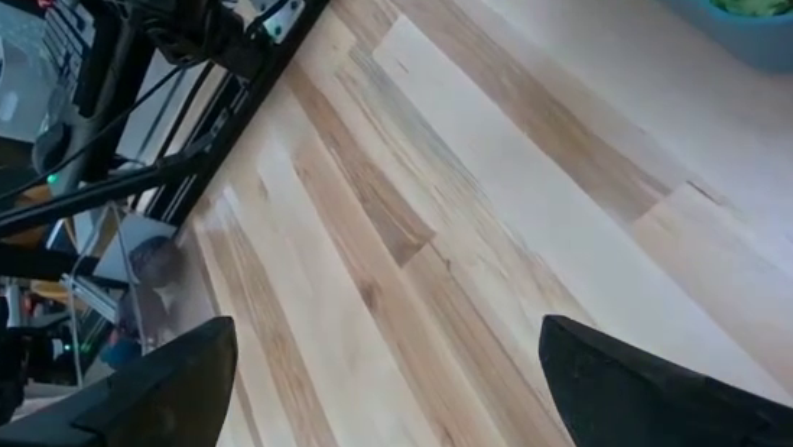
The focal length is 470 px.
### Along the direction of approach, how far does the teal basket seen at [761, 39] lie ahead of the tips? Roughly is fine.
Around 11 cm to go.

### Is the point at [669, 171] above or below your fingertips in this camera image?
In the camera image, the point at [669, 171] is above the fingertips.

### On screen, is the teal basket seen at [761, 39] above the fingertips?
Yes.

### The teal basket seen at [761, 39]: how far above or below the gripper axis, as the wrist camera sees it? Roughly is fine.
Approximately 7 cm up.

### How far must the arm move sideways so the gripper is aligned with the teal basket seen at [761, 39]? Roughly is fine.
Around 15 cm right.

